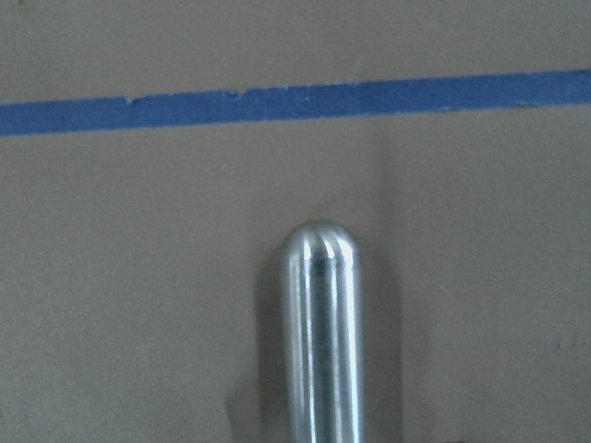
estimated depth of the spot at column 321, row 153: 133 mm
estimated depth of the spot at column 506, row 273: 139 mm
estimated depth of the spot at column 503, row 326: 142 mm
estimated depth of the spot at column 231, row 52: 128 mm
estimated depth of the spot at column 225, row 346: 147 mm
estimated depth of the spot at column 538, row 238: 136 mm
